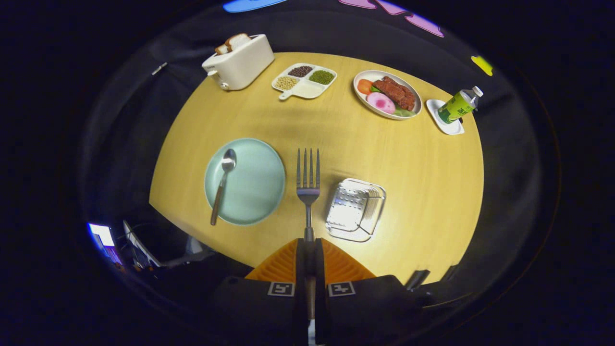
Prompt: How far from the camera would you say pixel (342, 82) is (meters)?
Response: 0.367

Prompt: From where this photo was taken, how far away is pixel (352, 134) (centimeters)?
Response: 33.2

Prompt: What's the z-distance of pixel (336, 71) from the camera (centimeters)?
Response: 37.9

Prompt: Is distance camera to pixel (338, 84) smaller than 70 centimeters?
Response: yes

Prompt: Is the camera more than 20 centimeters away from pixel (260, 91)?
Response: yes

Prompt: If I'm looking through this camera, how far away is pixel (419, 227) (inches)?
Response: 11.0

